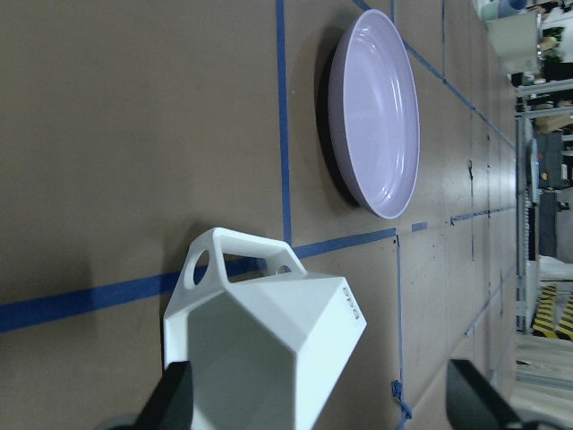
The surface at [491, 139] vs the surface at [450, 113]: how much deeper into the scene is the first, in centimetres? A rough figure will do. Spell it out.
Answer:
thirty-seven centimetres
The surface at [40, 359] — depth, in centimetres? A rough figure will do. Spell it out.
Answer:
sixteen centimetres
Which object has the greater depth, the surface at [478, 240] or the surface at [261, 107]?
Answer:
the surface at [478, 240]
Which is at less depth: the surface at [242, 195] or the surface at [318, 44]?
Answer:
the surface at [242, 195]
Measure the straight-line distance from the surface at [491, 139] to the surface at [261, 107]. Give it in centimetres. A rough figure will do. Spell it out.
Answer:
one hundred centimetres
